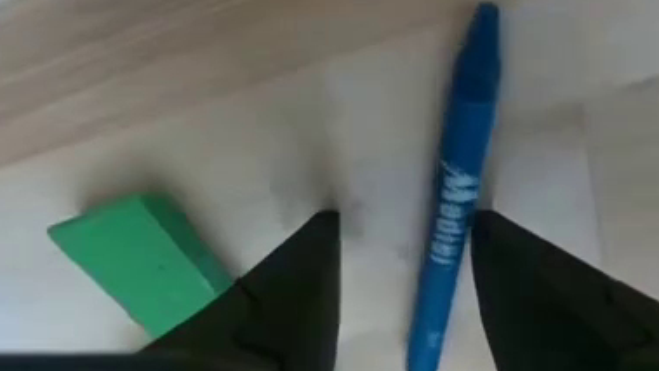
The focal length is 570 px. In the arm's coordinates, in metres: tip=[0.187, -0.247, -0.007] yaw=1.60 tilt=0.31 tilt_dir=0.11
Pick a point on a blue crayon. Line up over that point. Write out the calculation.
Blue crayon: pixel (454, 215)
Where the gripper would land: (405, 213)
Offset right in the picture ≈ 0.007 m
Offset up in the picture ≈ 0.008 m
Picture right, in the arm's axes = (cos(yaw), sin(yaw)) = (cos(1.60), sin(1.60)) = (-0.029, 1.000)
Picture up, in the arm's axes = (-sin(yaw), cos(yaw)) = (-1.000, -0.029)
Move = offset right × picture right + offset up × picture up = 0.007 × (-0.029, 1.000) + 0.008 × (-1.000, -0.029) = (-0.008, 0.007) m
New position = tip + move = (0.187, -0.247) + (-0.008, 0.007) = (0.179, -0.240) m
Distance to move = √((-0.008)² + 0.007²) = 0.011 m
Lined up before the move (within 0.02 m)? 0.011 < 0.02, so yes
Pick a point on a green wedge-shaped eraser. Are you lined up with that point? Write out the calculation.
Green wedge-shaped eraser: pixel (145, 263)
Where the gripper would land: (405, 213)
Offset right in the picture ≈ -0.052 m
Offset up in the picture ≈ -0.003 m
Picture right, in the arm's axes = (cos(yaw), sin(yaw)) = (cos(1.60), sin(1.60)) = (-0.029, 1.000)
Picture up, in the arm's axes = (-sin(yaw), cos(yaw)) = (-1.000, -0.029)
Move = offset right × picture right + offset up × picture up = -0.052 × (-0.029, 1.000) + (-0.003) × (-1.000, -0.029) = (0.005, -0.052) m
New position = tip + move = (0.187, -0.247) + (0.005, -0.052) = (0.192, -0.299) m
Distance to move = √(0.005² + (-0.052)²) = 0.052 m
Lined up (within 0.02 m)? 0.052 ≥ 0.02, so no
